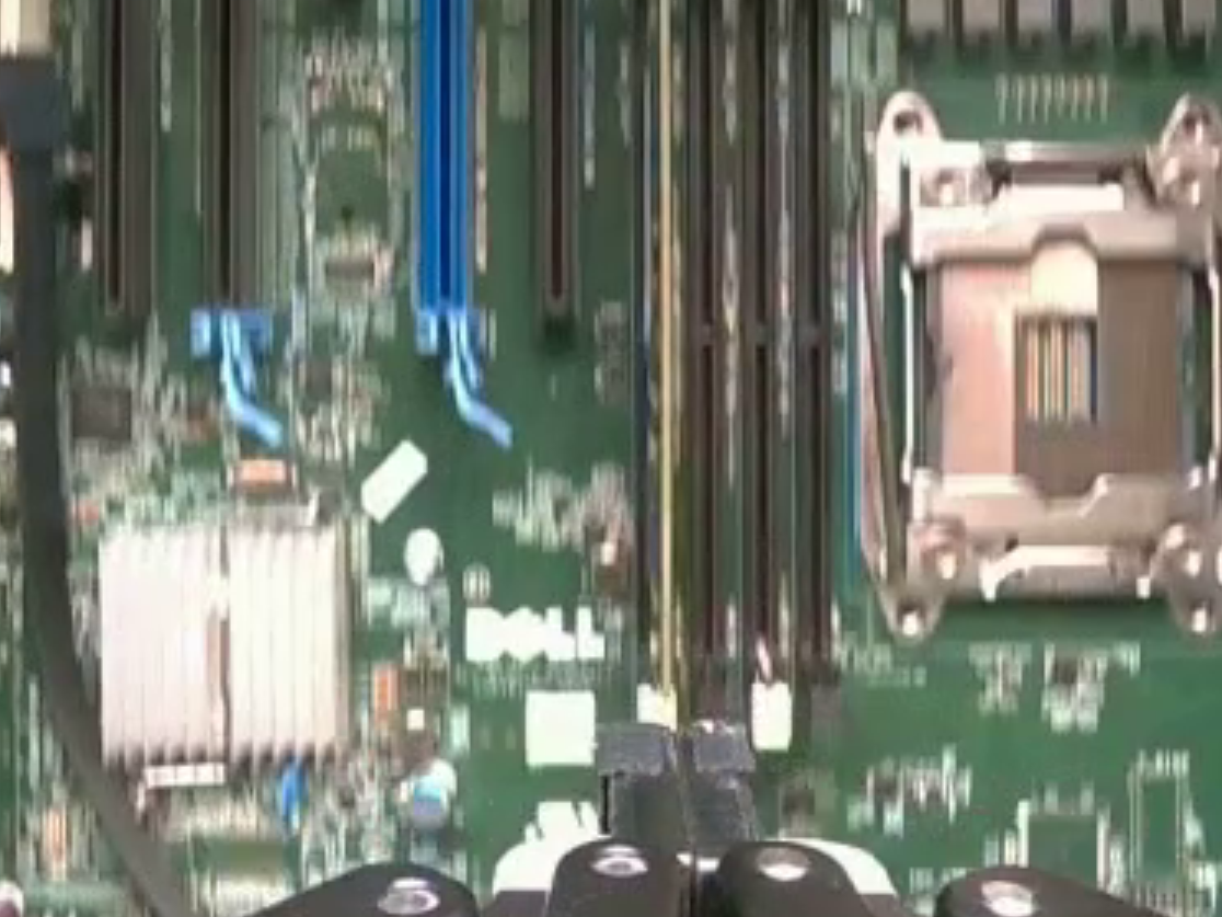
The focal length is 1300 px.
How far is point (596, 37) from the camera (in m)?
0.247
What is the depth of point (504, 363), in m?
0.247
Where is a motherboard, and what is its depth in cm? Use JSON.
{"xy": [688, 251], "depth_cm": 24.5}
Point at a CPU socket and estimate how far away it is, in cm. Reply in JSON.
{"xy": [1052, 330], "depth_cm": 24.5}
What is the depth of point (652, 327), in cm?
24.6
